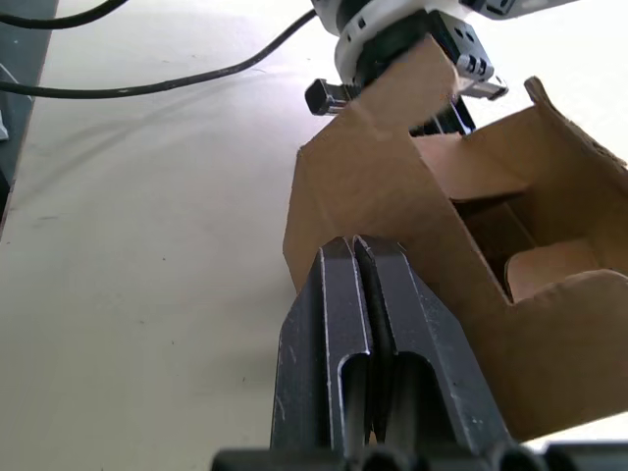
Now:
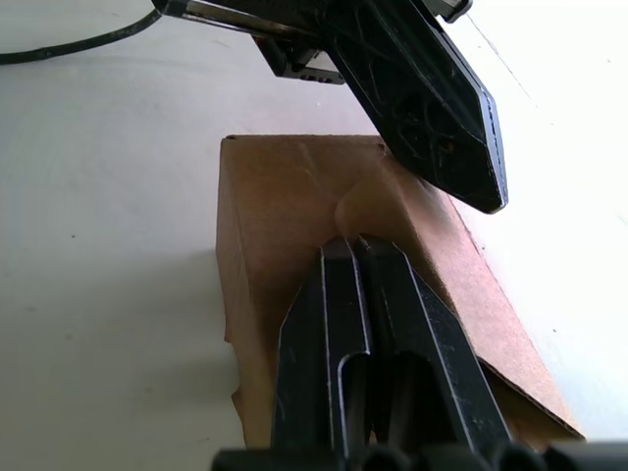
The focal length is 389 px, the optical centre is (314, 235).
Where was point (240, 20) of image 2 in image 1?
moved
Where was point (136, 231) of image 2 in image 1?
[218, 257]
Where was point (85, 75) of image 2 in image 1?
[157, 131]
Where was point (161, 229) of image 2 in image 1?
[237, 253]
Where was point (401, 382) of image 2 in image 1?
on the gripper
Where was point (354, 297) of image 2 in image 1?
on the gripper
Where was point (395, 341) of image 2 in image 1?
on the gripper
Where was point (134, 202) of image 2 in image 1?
[212, 234]
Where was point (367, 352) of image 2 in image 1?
on the gripper
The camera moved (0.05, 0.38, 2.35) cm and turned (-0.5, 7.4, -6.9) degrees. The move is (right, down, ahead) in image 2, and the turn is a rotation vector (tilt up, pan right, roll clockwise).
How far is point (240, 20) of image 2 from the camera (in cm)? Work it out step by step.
In image 1: it moved, so can't triangulate
Estimated depth ≈ 10.0 cm
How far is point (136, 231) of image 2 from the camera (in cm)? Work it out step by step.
In image 1: (218, 257)
Lens distortion: small
Without the rotation = (218, 257) rotated by (0.5, -7.4, 6.9) degrees = (161, 239)
Shift in x = 161 - 136 = 25 px
Pixels from centre = 161 - 314 = -153 px
Depth = (focal length * move right - pixels from centre * move ahead) / shift = (389 * 0.05 - (-153) * 2.35) / 25 = (19.45 - (-359.55)) / 25 = 379 / 25 = 15.2 cm
